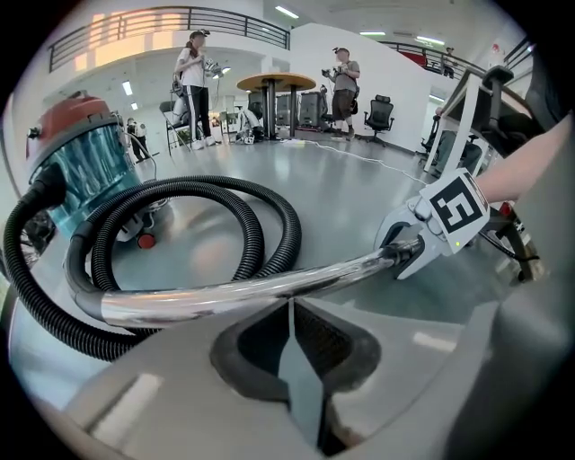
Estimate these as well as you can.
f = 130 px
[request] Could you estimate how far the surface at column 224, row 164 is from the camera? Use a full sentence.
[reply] The distance from the camera to the surface at column 224, row 164 is 682mm.
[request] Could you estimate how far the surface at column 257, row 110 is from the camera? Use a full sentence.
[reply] The distance from the camera to the surface at column 257, row 110 is 2397mm.
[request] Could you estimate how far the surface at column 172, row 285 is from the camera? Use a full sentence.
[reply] The distance from the camera to the surface at column 172, row 285 is 182mm.
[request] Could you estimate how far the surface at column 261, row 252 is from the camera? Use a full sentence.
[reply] The distance from the camera to the surface at column 261, row 252 is 237mm.
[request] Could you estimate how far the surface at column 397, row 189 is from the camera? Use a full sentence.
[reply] The distance from the camera to the surface at column 397, row 189 is 506mm.
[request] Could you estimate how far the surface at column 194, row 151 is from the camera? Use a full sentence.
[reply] The distance from the camera to the surface at column 194, row 151 is 1250mm.
